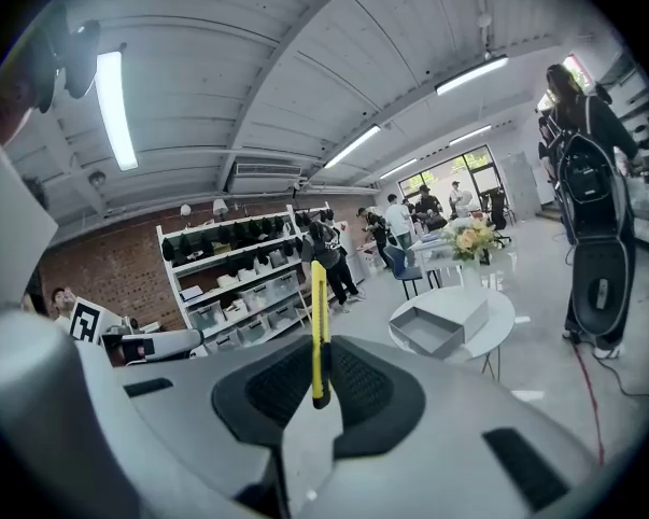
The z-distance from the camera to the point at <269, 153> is 211.3 cm.
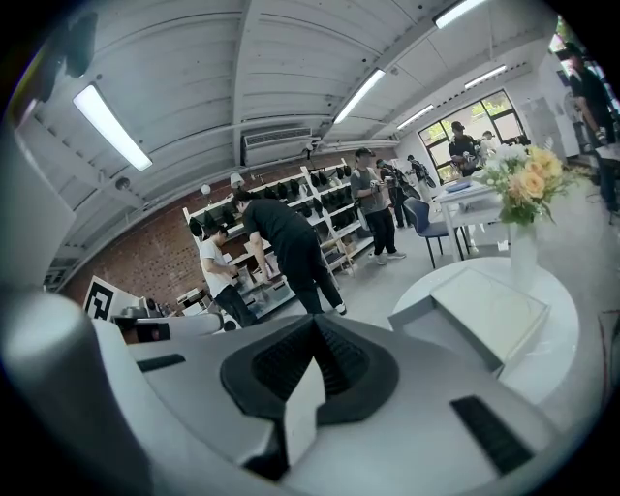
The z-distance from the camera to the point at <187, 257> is 204.6 cm.
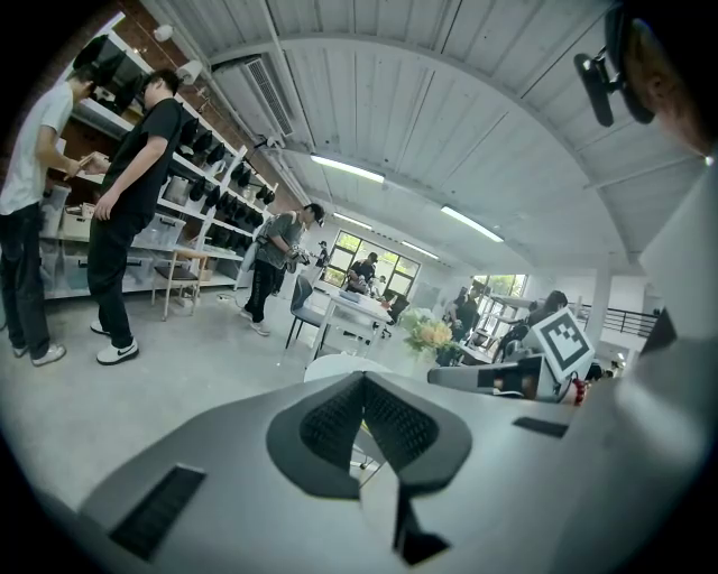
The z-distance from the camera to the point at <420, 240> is 429.1 cm.
